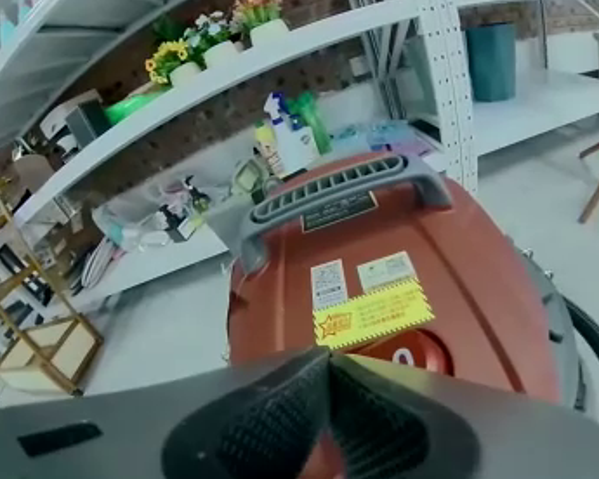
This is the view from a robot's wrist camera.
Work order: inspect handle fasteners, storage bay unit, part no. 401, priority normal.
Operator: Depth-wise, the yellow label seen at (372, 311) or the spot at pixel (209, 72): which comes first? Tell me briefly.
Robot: Should be the yellow label seen at (372, 311).
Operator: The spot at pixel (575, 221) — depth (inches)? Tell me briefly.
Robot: Its depth is about 19.0 in.
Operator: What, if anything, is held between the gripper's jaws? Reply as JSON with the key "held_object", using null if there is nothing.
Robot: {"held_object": null}
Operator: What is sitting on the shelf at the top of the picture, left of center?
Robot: Small potted flowers
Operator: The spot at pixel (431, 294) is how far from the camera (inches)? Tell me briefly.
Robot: Approximately 4.9 in.
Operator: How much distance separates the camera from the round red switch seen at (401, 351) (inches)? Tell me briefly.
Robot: Around 4.4 in.
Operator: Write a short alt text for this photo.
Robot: Gripper above a red machine near storage shelves
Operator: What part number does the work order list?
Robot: 401
